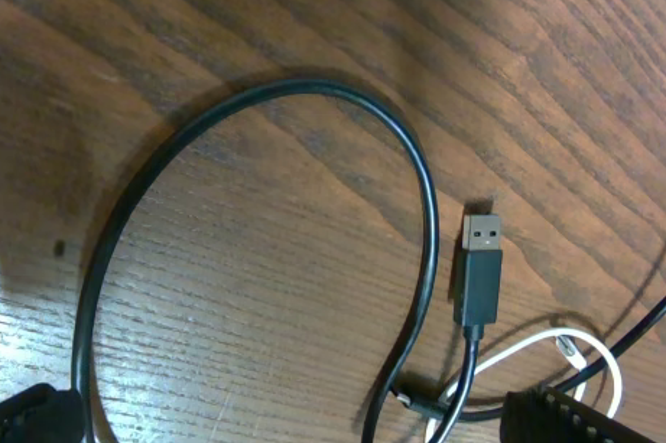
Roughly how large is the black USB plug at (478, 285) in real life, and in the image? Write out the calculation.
True size ≈ 4.7 cm
Endpoints: (478, 215), (478, 339)
Size in the image = 339 − 215 = 124 px
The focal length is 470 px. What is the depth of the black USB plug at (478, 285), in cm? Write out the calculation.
Depth = focal length × true size ÷ size in the image = 470 × 4.7 ÷ 124 = 17.8 cm
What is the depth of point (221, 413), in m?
0.16
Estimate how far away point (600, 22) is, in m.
0.16
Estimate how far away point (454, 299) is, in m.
0.17
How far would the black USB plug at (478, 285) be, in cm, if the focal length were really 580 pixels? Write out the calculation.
Depth = focal length × true size ÷ size in the image = 580 × 4.7 ÷ 124 = 22.0 cm
